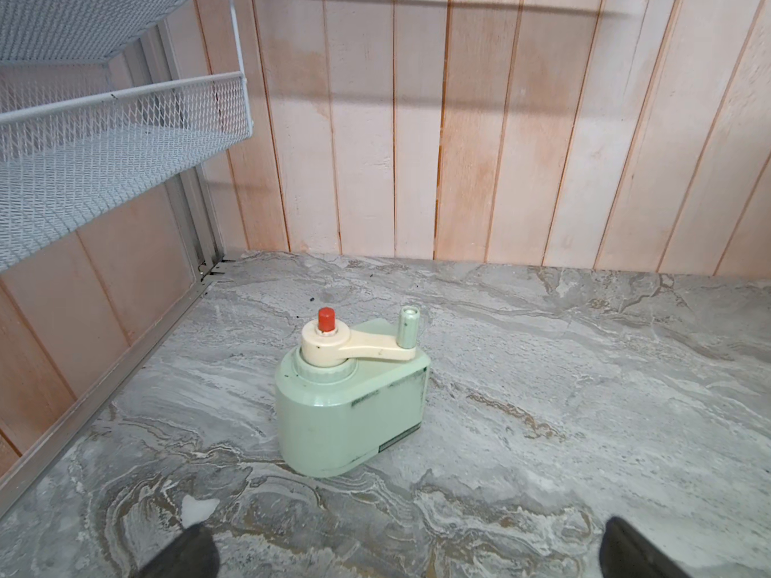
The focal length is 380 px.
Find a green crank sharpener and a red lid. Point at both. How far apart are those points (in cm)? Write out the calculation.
Green crank sharpener: at (353, 377), depth ≈ 20.4 cm
Red lid: at (326, 317), depth ≈ 19.7 cm
Offset in the image plane ≈ 3.2 cm
Depth offset = 20.4 - 19.7 = 0.7 cm
Straight-line distance = sqrt(offset in the image plane^2 + depth offset^2) = sqrt(3.2^2 + 0.7^2) = 3.3 cm
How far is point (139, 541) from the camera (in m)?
0.201
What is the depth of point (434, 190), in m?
0.431
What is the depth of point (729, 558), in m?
0.201
